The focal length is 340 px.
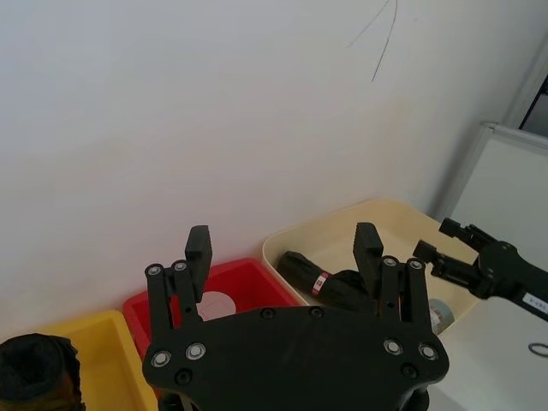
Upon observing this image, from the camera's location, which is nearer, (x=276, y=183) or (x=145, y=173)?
(x=145, y=173)

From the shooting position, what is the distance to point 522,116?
3.119 feet

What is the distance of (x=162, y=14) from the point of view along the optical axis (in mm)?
272

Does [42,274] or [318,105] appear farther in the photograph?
[318,105]

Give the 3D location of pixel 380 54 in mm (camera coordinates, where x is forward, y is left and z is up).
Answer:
(492, -158, 224)

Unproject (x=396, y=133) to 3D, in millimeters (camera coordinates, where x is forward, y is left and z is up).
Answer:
(638, -235, 140)

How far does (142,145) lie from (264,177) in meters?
0.182

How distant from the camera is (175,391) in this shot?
0.317 ft

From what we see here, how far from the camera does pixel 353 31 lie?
1.416 feet

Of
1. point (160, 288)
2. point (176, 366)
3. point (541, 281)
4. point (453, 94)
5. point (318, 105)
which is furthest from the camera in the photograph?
point (453, 94)

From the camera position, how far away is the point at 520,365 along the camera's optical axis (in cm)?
49.9

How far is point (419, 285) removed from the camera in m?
0.140

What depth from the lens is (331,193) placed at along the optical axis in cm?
59.8

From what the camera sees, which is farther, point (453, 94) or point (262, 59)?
point (453, 94)

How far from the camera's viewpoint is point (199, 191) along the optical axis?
1.285 ft

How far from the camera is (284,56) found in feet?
1.247

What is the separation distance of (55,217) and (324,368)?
0.929 ft

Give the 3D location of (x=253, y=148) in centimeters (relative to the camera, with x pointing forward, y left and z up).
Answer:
(42.0, 2.4, 7.2)

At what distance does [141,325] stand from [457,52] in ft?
2.334

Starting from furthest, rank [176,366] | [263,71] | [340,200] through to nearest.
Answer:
[340,200]
[263,71]
[176,366]

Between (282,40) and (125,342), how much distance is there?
0.362m

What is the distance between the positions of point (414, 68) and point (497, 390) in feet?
1.664

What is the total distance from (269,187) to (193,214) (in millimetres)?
122
